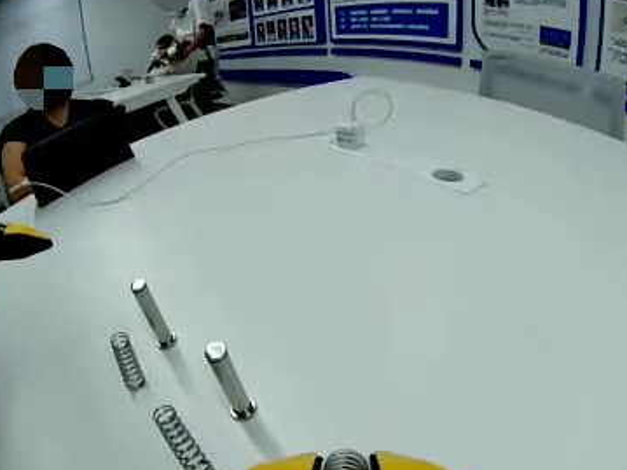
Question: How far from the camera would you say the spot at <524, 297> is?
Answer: About 25.5 centimetres from the camera.

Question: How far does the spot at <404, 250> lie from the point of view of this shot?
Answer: I'd estimate 32.2 centimetres.

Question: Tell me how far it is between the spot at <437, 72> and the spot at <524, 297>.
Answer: 230.0 centimetres or so.

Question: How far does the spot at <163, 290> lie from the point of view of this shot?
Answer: Around 31.0 centimetres.

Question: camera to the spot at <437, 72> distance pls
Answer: The camera is 215.8 centimetres from the spot at <437, 72>.

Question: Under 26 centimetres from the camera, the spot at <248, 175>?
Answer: nope

